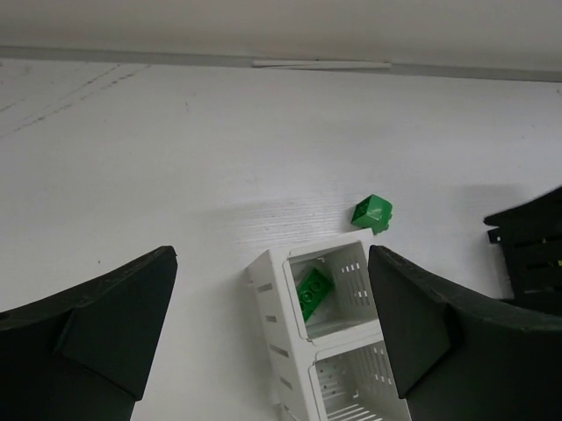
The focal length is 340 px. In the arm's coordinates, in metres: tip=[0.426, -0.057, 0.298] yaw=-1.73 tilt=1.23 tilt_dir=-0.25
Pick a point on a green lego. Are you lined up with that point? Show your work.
Green lego: pixel (373, 212)
Going straight down, the gripper lands at: (224, 303)
Gap right in the picture ~ 0.179 m
Gap up in the picture ~ 0.111 m
Picture right, in the arm's axes = (cos(yaw), sin(yaw)) = (cos(-1.73), sin(-1.73)) = (-0.159, -0.987)
Picture up, in the arm's axes = (-sin(yaw), cos(yaw)) = (0.987, -0.159)
Move = gap right * picture right + gap up * picture up = 0.179 * (-0.159, -0.987) + 0.111 * (0.987, -0.159) = (0.081, -0.194) m
New position = tip + move = (0.426, -0.057) + (0.081, -0.194) = (0.507, -0.251) m
Length of the move = sqrt(0.081**2 + (-0.194)**2) = 0.210 m
Lined up (within 0.02 m)? 0.210 >= 0.02, so no
